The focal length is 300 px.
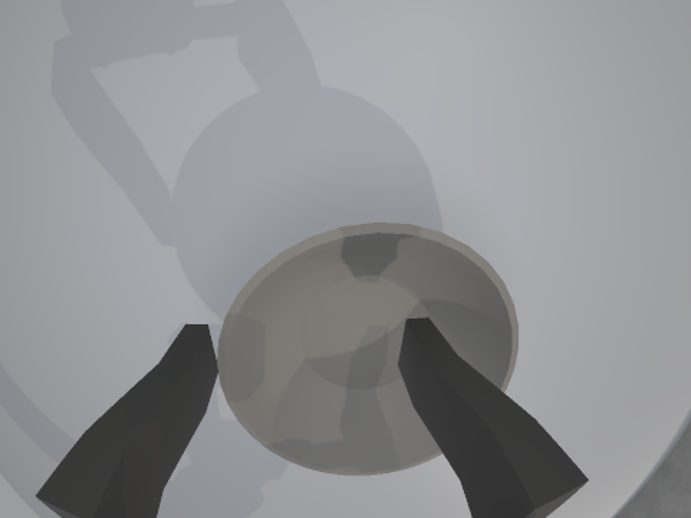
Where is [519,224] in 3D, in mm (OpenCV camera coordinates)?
(82, -16, 127)

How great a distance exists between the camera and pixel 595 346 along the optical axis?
14.9cm

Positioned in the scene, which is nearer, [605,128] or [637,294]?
[605,128]

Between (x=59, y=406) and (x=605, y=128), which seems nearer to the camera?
(x=605, y=128)

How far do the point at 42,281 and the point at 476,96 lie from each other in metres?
0.26

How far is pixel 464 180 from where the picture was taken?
0.397 ft

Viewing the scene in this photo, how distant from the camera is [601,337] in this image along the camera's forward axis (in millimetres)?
148

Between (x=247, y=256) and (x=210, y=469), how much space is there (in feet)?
0.54

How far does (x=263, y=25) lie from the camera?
0.10 meters

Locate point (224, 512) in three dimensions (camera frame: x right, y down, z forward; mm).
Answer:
(-96, 220, 182)

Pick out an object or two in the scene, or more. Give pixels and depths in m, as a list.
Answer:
- bowl (346, 342): 0.133 m

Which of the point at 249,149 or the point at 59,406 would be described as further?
the point at 59,406

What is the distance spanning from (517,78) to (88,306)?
0.839ft

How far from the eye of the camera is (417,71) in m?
0.11

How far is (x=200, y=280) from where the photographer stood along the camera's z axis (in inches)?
5.03

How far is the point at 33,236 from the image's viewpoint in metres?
0.12

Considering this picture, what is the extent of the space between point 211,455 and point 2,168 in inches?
9.87

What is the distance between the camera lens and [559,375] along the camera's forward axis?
0.499 feet
